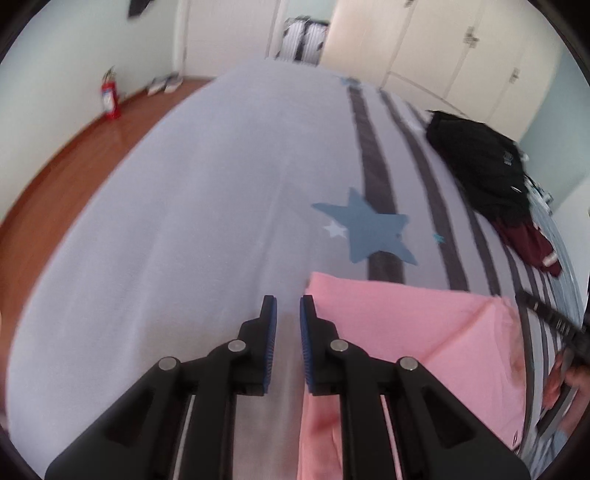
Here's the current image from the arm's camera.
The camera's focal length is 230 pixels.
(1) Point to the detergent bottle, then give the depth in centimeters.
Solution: Not visible
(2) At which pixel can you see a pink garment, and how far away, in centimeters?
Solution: (x=406, y=322), 15 centimeters
